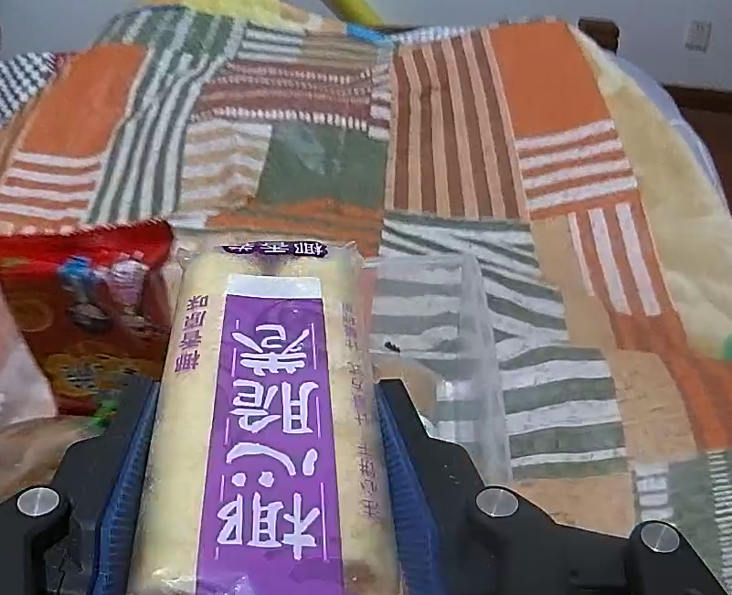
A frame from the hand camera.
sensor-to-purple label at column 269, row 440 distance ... 3.7 in
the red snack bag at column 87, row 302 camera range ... 8.1 in
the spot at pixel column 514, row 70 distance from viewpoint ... 21.7 in
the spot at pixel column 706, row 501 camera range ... 7.7 in
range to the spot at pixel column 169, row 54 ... 24.2 in
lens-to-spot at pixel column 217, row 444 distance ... 3.6 in
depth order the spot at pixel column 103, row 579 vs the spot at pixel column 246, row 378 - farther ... the spot at pixel column 246, row 378
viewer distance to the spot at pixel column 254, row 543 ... 3.2 in
